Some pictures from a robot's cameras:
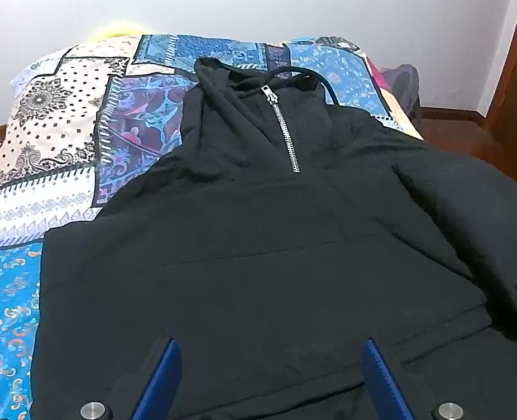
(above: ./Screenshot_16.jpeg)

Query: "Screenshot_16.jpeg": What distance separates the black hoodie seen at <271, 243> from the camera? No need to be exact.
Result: I'd say 263 mm.
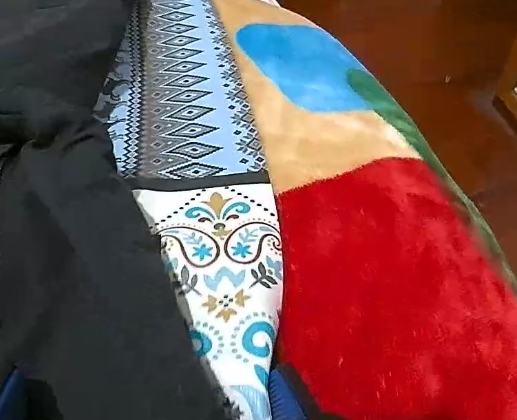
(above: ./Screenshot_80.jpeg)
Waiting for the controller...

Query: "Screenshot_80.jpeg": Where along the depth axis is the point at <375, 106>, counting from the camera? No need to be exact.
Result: I'd say 219 mm.
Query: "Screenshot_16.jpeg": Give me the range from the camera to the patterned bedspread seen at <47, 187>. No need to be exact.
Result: The patterned bedspread seen at <47, 187> sits about 393 mm away.
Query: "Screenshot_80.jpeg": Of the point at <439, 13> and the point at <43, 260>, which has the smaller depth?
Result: That would be the point at <43, 260>.
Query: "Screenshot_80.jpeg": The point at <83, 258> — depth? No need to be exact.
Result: About 122 mm.
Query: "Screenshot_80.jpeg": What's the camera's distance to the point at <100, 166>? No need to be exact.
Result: Its depth is about 148 mm.
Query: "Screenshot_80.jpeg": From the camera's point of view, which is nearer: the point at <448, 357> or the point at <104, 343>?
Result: The point at <104, 343>, by the look of it.
